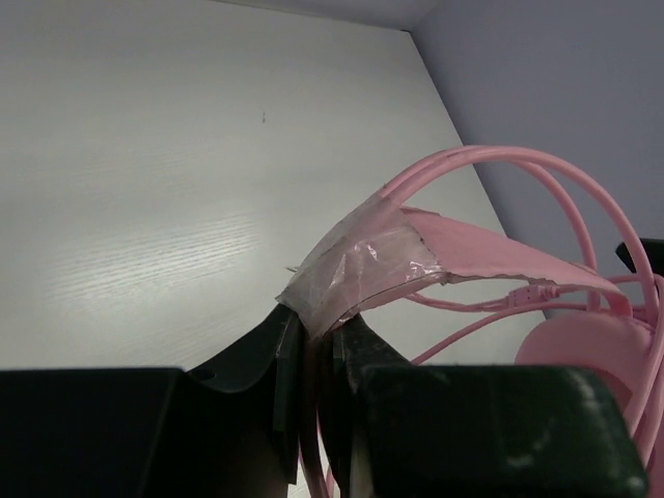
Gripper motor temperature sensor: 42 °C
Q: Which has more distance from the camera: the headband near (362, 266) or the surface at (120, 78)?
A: surface at (120, 78)
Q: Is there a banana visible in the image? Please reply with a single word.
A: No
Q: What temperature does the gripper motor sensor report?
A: The gripper motor sensor reports a temperature of 42 °C.
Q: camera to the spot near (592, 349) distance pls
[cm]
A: 19.4
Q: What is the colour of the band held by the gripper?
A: The band held by the gripper is pink.
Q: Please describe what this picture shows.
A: A dark gripper holds a pink headband-like item with clear tape and looping cords above a pale, plain surface.
